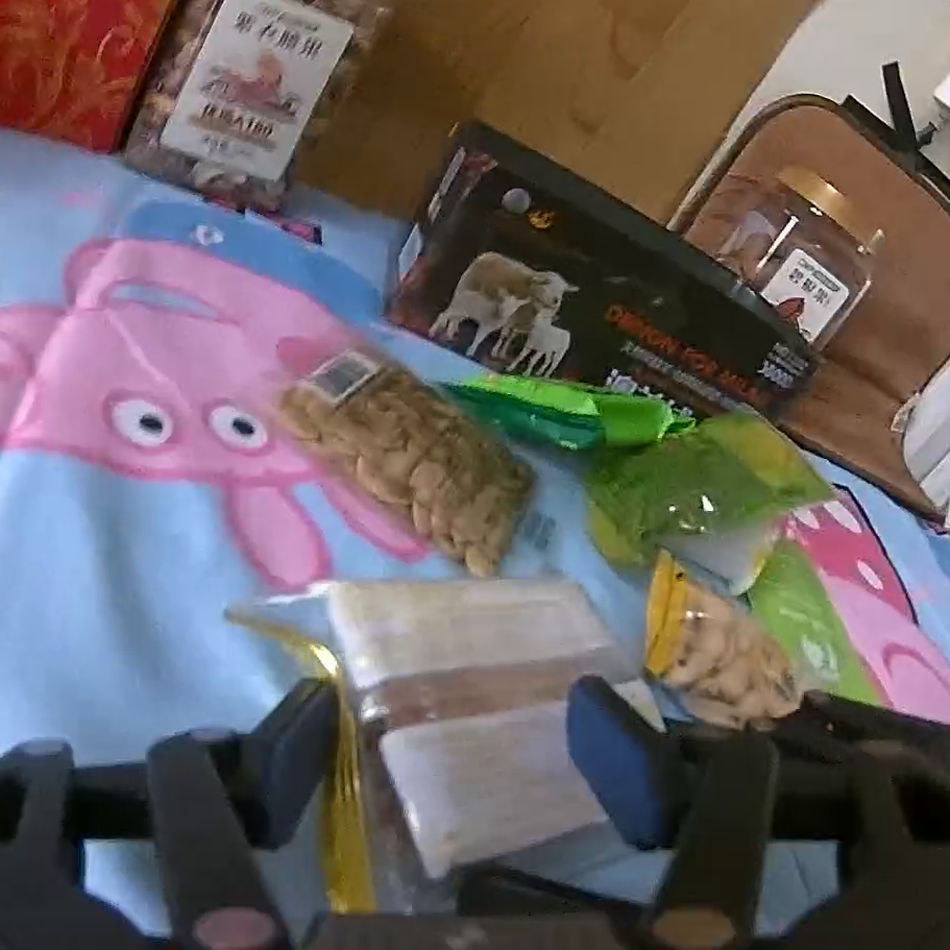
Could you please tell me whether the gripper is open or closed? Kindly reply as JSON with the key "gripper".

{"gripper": "open"}

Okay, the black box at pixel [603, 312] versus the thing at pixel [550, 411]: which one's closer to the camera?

the thing at pixel [550, 411]

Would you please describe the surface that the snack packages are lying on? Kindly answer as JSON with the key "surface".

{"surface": "light blue cloth with pink cartoon characters"}

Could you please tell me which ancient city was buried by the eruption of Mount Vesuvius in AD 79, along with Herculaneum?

Pompeii

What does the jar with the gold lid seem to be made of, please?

Clear plastic or glass

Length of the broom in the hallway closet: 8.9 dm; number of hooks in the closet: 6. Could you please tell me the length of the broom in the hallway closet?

8.9 dm

